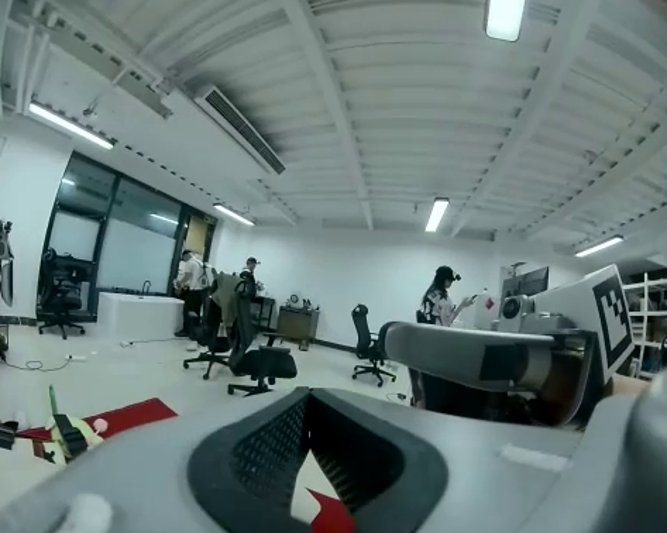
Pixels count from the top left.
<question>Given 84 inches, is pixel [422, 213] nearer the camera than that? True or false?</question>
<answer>False.</answer>
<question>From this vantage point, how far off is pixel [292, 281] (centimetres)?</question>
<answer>It's 486.4 centimetres away.</answer>
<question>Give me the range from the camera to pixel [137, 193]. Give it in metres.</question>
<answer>Maybe 2.886 metres.</answer>
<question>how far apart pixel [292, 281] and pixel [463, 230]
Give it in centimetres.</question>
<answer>Approximately 388.4 centimetres.</answer>
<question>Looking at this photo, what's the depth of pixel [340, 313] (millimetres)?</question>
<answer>Its depth is about 4463 millimetres.</answer>
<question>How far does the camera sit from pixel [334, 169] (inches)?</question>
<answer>119.7 inches.</answer>
